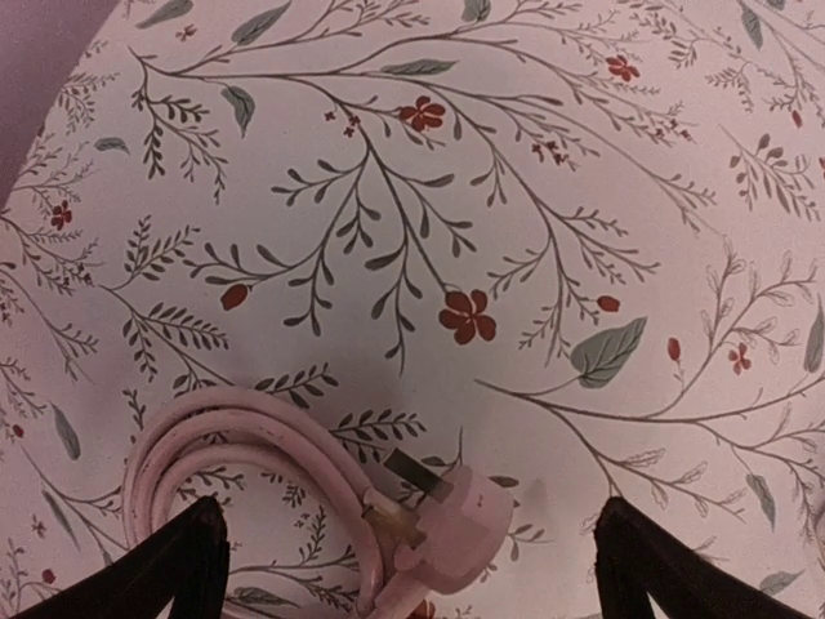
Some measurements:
Does the hand's line of travel pass the pink adapter near 436,547 at a distance of 30 millimeters or less? Return a boolean.
Answer: true
